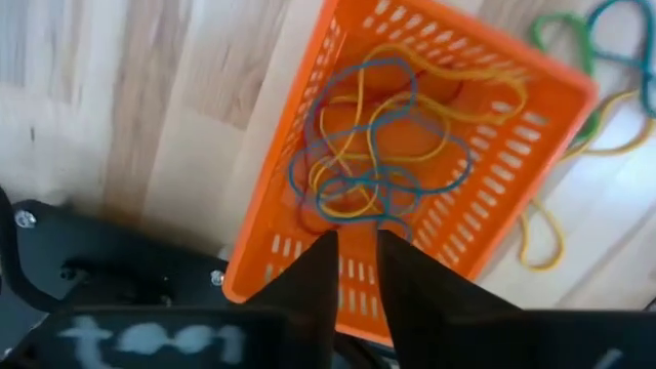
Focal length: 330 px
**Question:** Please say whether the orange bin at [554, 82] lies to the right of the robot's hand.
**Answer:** Yep.

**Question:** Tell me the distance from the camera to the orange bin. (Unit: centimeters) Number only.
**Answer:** 13.3

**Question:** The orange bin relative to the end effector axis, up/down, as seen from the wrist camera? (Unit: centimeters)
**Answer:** 5.0 up

